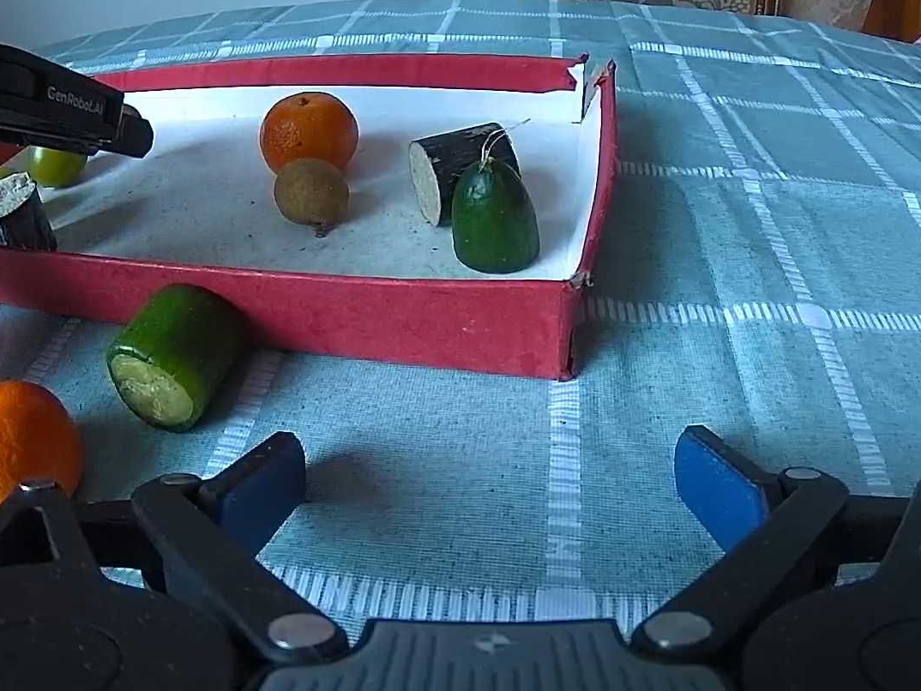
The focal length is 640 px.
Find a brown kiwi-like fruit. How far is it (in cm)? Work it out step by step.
Pixel: (311, 194)
Opposite edges: (303, 224), (319, 160)
Size in the image = √((319 − 303)² + (224 − 160)²) = 66 px
Real size ≈ 2.6 cm
Distance from the camera = focal length × real size ÷ size in the image = 640 × 2.6 ÷ 66 = 25.2 cm
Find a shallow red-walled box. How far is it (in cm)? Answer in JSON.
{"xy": [360, 308], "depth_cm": 17.0}
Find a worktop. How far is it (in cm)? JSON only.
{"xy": [840, 317], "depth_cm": 20.0}
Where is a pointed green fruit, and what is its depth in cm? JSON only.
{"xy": [495, 217], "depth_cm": 20.8}
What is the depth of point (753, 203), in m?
0.263
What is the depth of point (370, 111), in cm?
32.7
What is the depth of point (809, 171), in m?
0.291
